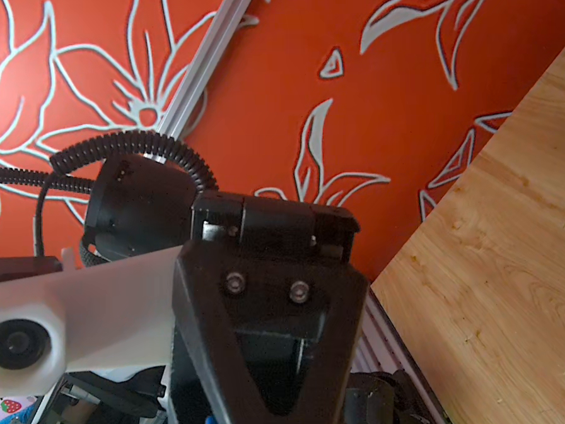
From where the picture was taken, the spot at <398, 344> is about 63 centimeters away.
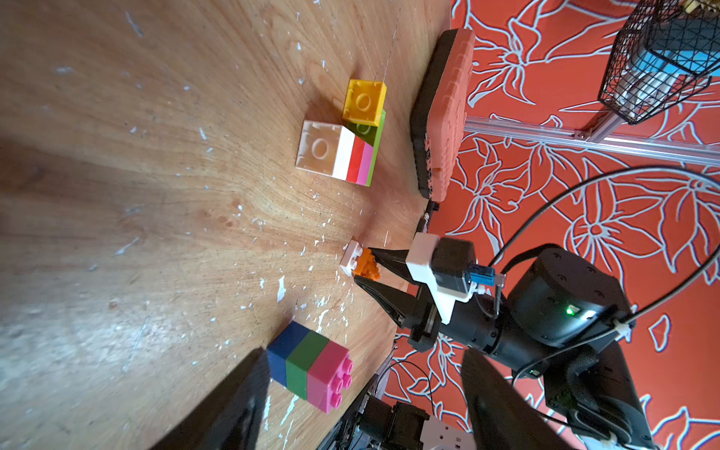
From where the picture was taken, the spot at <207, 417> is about 6 centimeters away.
